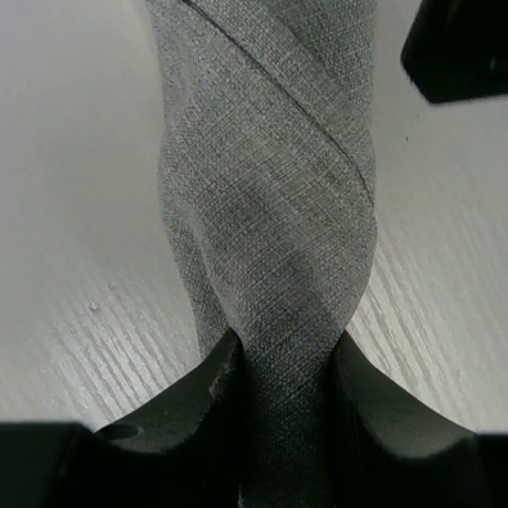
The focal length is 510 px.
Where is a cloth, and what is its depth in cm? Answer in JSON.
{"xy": [264, 36], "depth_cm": 11.7}
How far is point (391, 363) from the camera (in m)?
0.158
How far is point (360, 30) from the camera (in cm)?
12.9
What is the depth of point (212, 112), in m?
0.119
